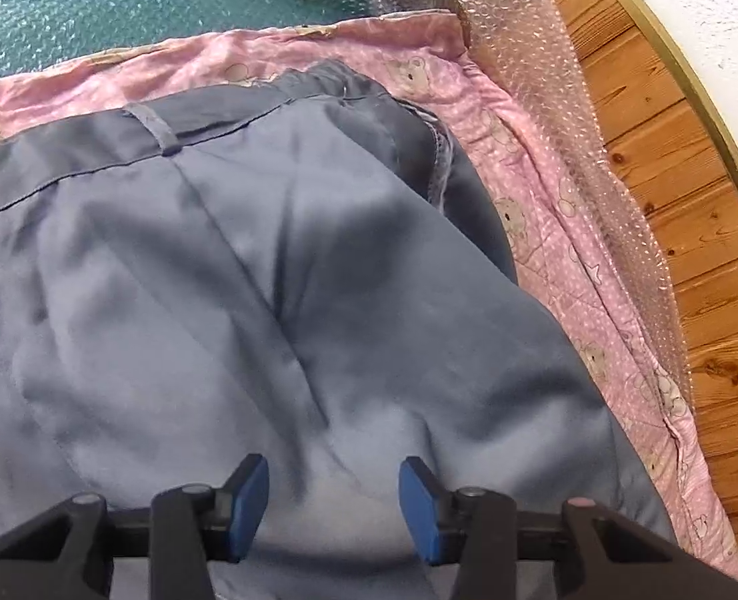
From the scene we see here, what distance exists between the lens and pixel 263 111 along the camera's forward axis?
23.1cm

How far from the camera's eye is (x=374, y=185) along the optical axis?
0.696ft

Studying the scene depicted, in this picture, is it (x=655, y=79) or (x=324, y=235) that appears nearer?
(x=324, y=235)

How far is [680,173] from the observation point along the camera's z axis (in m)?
0.43

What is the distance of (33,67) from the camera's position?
235mm

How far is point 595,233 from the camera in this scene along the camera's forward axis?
1.557 feet

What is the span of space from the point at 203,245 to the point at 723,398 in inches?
24.45

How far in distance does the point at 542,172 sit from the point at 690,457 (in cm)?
40.3

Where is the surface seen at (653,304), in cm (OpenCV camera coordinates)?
(31.3, -0.3, 48.9)

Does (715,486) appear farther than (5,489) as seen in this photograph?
Yes

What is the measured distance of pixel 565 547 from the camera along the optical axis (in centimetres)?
8.2

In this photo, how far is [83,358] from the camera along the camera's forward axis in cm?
16.2

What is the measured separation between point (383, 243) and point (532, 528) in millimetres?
142

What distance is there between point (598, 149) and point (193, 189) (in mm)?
360

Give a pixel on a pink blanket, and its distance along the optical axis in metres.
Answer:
(539, 193), 0.497 metres

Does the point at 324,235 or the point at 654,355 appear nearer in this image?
the point at 324,235

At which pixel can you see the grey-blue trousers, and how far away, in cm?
(172, 301), 18.0 cm

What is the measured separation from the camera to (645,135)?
0.44 metres

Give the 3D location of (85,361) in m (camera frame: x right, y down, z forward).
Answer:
(-0.104, 0.020, 0.162)
